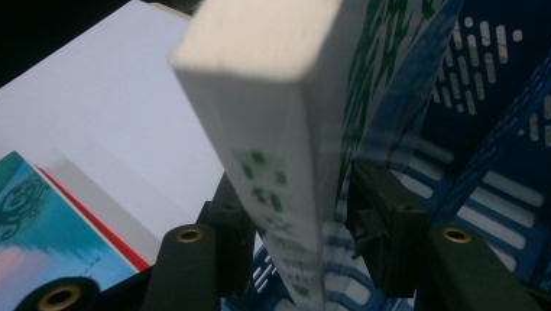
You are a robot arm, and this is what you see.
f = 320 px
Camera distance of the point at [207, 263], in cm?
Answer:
~6.0 cm.
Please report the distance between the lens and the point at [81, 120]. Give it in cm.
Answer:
~41.1 cm.
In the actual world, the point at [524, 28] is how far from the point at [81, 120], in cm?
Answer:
~46.8 cm.
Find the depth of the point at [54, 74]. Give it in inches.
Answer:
~18.6 in.
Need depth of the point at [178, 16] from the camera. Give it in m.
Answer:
~0.516 m.
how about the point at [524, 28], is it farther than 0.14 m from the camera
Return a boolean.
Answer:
True
